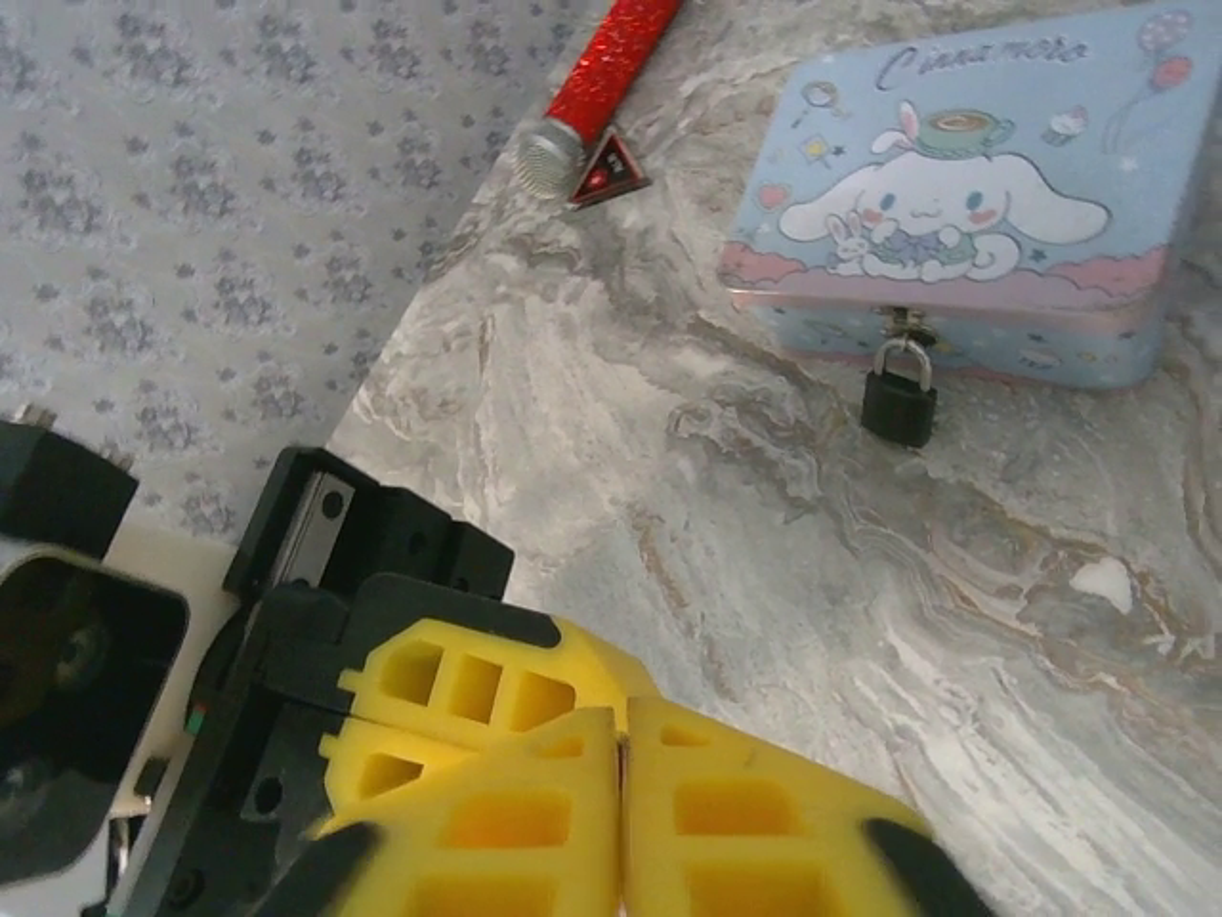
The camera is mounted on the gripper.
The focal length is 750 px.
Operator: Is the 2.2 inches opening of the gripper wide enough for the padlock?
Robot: Yes
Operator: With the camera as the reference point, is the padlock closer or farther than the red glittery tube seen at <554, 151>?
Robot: Closer
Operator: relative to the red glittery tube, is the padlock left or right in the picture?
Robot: Right
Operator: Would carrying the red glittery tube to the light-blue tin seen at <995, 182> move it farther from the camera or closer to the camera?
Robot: Closer
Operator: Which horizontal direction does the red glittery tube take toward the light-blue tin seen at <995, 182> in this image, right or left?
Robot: Right
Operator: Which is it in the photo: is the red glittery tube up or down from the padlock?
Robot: Up
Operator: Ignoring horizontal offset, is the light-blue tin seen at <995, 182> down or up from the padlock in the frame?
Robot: Up
